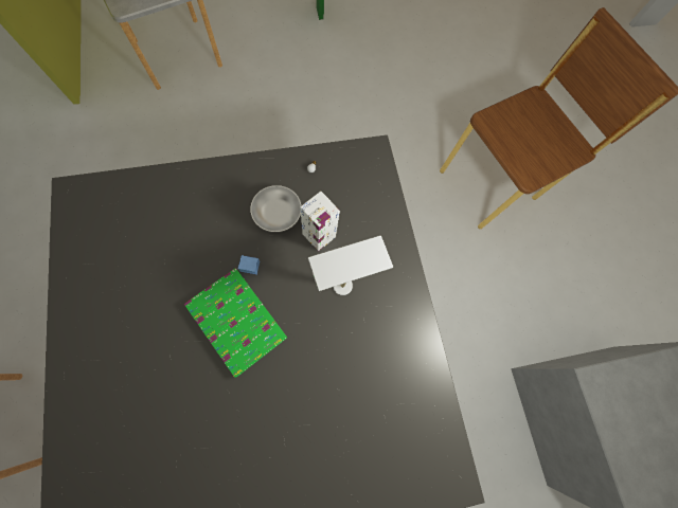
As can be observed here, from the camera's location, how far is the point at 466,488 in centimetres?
94.4

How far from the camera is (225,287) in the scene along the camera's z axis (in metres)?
1.03

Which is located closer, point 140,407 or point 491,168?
point 140,407

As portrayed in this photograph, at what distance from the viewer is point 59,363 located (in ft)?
3.19

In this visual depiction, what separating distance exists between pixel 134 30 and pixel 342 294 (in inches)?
89.43

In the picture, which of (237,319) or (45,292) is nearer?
(237,319)

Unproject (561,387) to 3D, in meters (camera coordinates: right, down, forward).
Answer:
(0.865, 0.520, 1.432)

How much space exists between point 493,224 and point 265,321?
4.856 ft

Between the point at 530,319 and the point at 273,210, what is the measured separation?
4.767 ft

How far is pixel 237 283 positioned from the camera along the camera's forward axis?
1.04m

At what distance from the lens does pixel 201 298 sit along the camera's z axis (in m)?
1.02

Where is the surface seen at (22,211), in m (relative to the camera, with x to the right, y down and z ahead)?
(-1.598, -0.217, 1.865)

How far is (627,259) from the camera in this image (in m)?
2.00

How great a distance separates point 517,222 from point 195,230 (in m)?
1.68

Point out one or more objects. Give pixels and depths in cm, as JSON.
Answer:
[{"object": "bowl", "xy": [275, 209], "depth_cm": 113.5}, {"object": "block", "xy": [249, 265], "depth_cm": 104.5}, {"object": "book", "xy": [235, 322], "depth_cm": 100.8}, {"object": "box", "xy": [319, 220], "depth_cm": 92.2}]

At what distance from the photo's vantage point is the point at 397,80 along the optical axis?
7.404 feet

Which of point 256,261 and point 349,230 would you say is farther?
point 349,230

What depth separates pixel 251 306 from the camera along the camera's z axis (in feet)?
3.36
